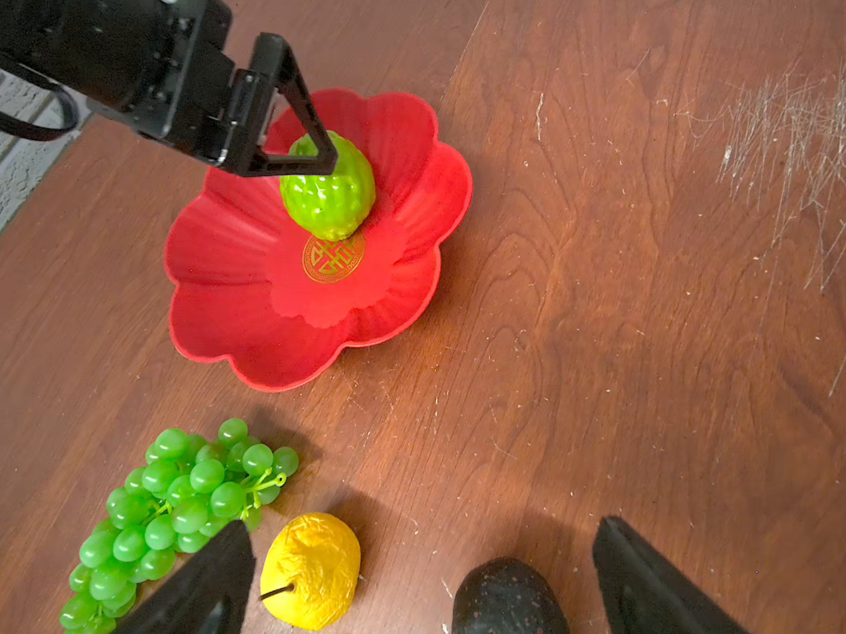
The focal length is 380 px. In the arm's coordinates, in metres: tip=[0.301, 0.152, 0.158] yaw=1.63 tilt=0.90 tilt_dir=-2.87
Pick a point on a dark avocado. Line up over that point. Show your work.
Dark avocado: at (509, 615)
Spot straight below the gripper: (485, 513)
Gap right in the picture: about 0.014 m
Gap up in the picture: about -0.037 m
Picture right, in the arm's axes = (cos(yaw), sin(yaw)) = (cos(1.63), sin(1.63)) = (-0.059, 0.998)
Picture up, in the arm's axes = (-sin(yaw), cos(yaw)) = (-0.998, -0.059)
Move = gap right * picture right + gap up * picture up = 0.014 * (-0.059, 0.998) + (-0.037) * (-0.998, -0.059) = (0.036, 0.016) m
New position = tip + move = (0.301, 0.152) + (0.036, 0.016) = (0.337, 0.168) m
Length of the move = sqrt(0.036^2 + 0.016^2) = 0.039 m
Lined up to begin with (within 0.02 m)? 0.039 >= 0.02, so no
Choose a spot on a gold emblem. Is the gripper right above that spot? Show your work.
Gold emblem: at (333, 259)
Spot straight below the gripper: (485, 513)
Gap right in the picture: about -0.118 m
Gap up in the picture: about 0.188 m
Picture right, in the arm's axes = (cos(yaw), sin(yaw)) = (cos(1.63), sin(1.63)) = (-0.059, 0.998)
Picture up, in the arm's axes = (-sin(yaw), cos(yaw)) = (-0.998, -0.059)
Move = gap right * picture right + gap up * picture up = -0.118 * (-0.059, 0.998) + 0.188 * (-0.998, -0.059) = (-0.181, -0.129) m
New position = tip + move = (0.301, 0.152) + (-0.181, -0.129) = (0.120, 0.023) m
Length of the move = sqrt((-0.181)^2 + (-0.129)^2) = 0.222 m
Lined up (within 0.02 m)? 0.222 >= 0.02, so no
